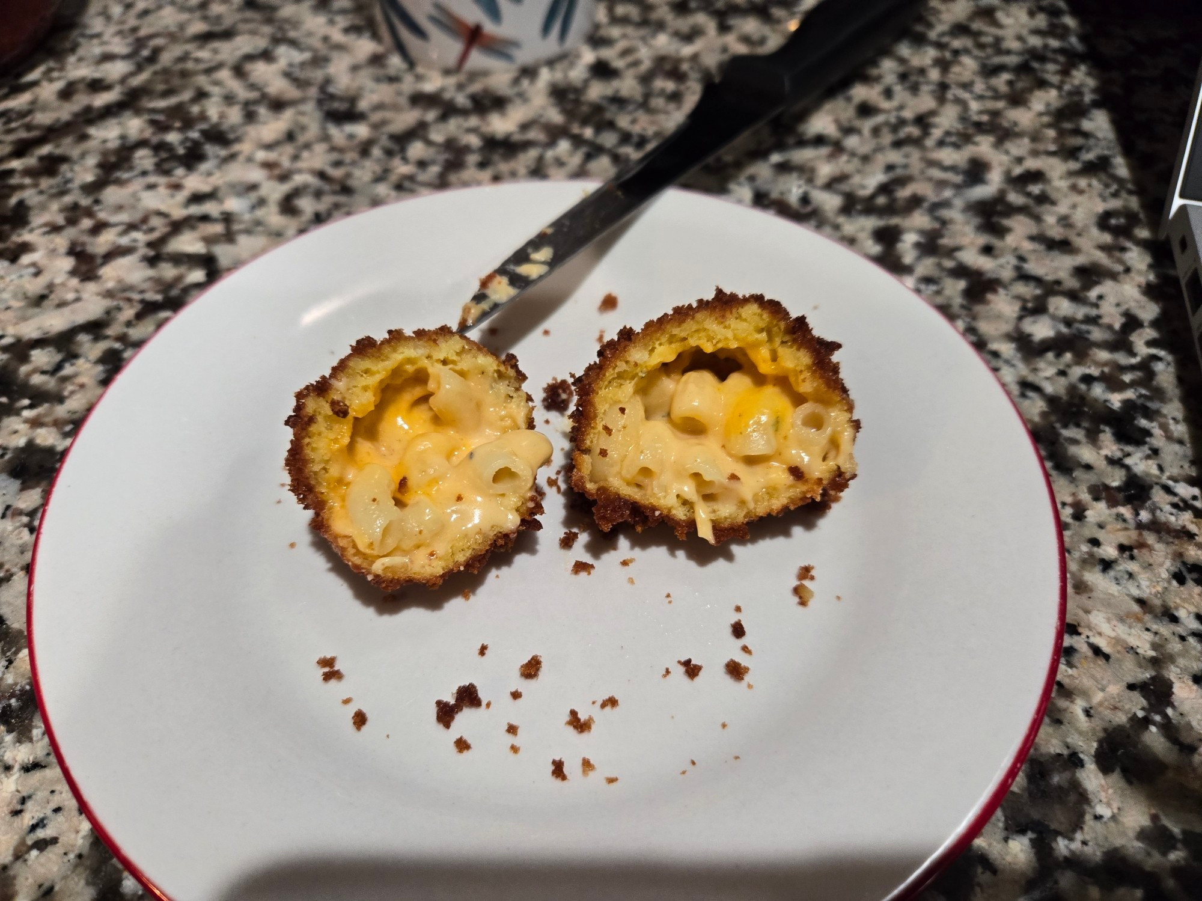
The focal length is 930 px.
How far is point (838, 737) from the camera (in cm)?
16.1
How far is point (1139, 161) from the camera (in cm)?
26.6
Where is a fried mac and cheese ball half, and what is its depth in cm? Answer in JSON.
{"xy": [713, 421], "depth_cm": 18.7}
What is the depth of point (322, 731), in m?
0.168
